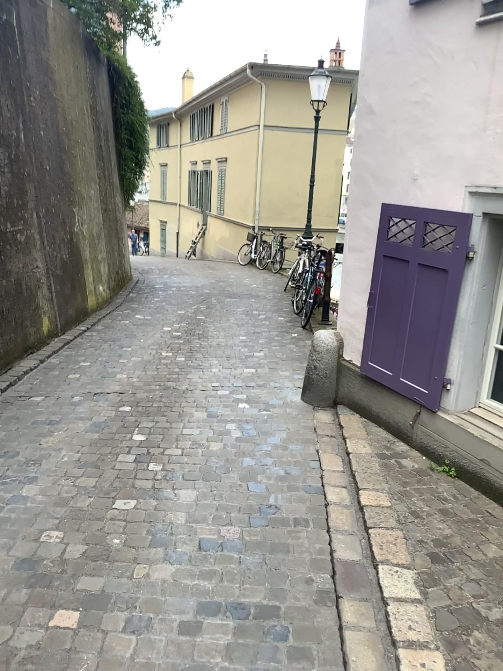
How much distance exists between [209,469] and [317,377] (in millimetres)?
1448

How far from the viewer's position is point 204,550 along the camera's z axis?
2416 millimetres

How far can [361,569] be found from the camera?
233 cm

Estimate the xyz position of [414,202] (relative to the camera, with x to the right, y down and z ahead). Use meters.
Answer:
(0.98, -0.76, 3.36)

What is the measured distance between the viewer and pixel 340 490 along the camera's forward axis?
9.80ft

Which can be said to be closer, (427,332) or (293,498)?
(293,498)

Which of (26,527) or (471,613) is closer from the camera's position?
(471,613)

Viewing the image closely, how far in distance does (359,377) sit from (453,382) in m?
0.80

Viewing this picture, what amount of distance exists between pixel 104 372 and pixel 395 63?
10.8ft

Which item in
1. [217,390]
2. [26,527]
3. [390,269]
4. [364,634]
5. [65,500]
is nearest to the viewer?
[364,634]

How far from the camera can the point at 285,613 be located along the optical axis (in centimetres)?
207

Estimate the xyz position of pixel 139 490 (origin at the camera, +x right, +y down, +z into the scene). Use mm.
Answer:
(-577, 837, 2889)

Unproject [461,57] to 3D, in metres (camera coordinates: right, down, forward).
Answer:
(1.12, -1.43, 2.96)

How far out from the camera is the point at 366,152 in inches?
145

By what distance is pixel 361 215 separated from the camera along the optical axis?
12.5 ft

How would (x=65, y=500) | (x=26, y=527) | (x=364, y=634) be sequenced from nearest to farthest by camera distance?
(x=364, y=634) < (x=26, y=527) < (x=65, y=500)

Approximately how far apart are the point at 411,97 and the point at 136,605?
302 centimetres

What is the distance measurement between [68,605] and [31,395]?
2.49 metres

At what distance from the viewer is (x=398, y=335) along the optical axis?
3521 mm

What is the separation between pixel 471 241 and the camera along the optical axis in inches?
118

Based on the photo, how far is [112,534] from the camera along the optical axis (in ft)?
8.20

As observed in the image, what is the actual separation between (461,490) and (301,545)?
3.48 feet

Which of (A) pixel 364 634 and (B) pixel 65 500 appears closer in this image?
(A) pixel 364 634
